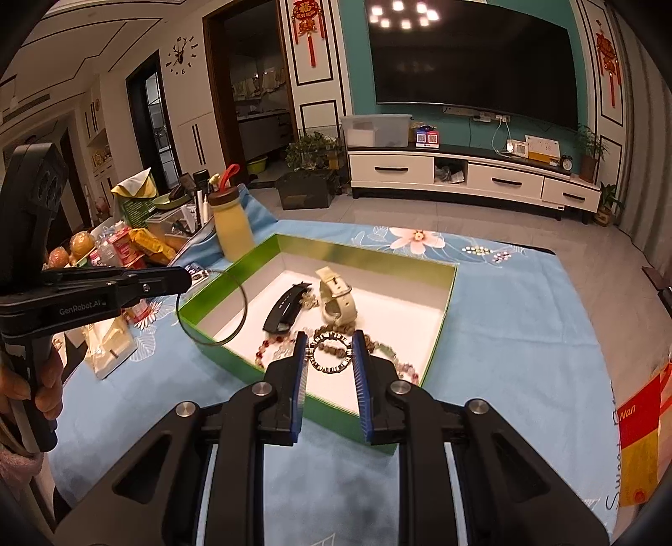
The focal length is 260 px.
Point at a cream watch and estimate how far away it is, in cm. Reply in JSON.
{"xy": [341, 305], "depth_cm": 28.9}
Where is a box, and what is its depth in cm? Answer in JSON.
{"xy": [388, 127], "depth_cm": 151.1}
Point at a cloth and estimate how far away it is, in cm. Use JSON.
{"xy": [516, 344], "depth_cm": 25.2}
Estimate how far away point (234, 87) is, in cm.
308.3
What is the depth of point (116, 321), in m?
0.29
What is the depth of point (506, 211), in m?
1.53
